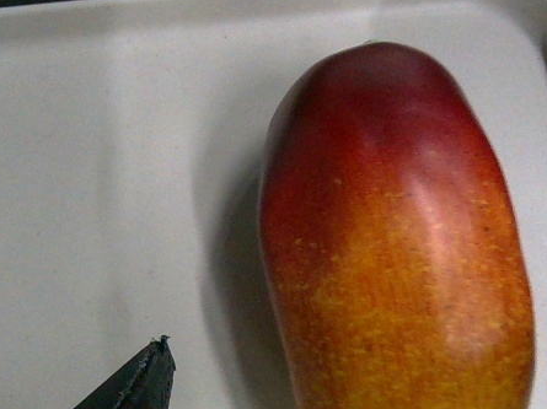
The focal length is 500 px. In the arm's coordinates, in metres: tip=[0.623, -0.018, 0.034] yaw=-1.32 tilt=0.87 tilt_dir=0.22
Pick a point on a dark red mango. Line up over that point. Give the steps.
Dark red mango: at (400, 285)
Spot straight below the gripper: (369, 346)
Error right in the image ≈ 0.005 m
Error up in the image ≈ 0.010 m
Image right, in the arm's axes = (cos(yaw), sin(yaw)) = (cos(-1.32), sin(-1.32)) = (0.248, -0.969)
Image up, in the arm's axes = (-sin(yaw), cos(yaw)) = (0.969, 0.248)
Move = error right × image right + error up × image up = 0.005 × (0.248, -0.969) + 0.010 × (0.969, 0.248) = (0.011, -0.002) m
Goal = tip + move = (0.623, -0.018) + (0.011, -0.002) = (0.634, -0.020) m
Distance to move = √(0.011² + (-0.002)²) = 0.011 m
Already lined up (within 0.02 m)? 0.011 < 0.02, so yes
